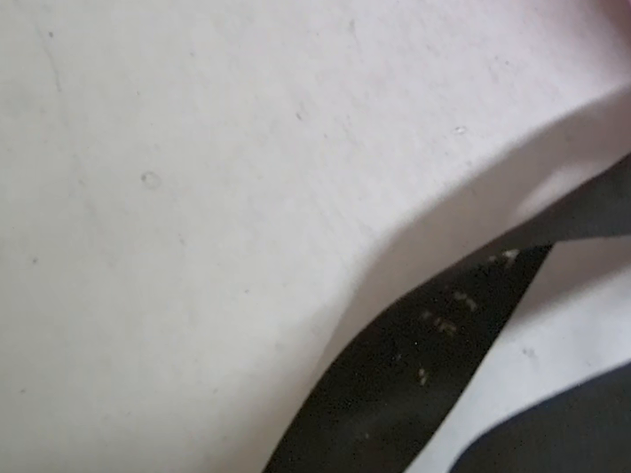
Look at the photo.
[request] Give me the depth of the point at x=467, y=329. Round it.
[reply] 0.11 metres
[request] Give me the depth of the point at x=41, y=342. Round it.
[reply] 0.12 metres
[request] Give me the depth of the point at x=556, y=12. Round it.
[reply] 0.13 metres
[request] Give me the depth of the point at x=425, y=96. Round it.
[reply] 0.12 metres
